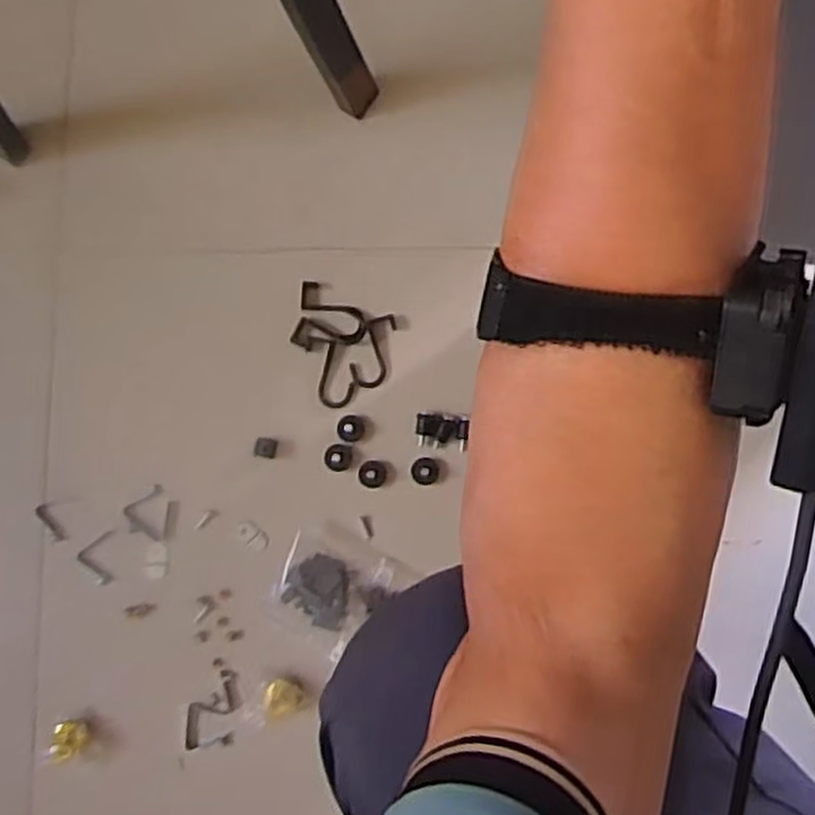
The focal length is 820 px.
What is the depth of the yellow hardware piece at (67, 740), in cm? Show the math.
Edge pixels: (51, 739), (89, 739)
Real span ≈ 2.9 cm
Span in the image = 89 - 51 = 38 px
Depth = focal length · real span / span in the image = 820 · 2.9 / 38 = 62.6 cm
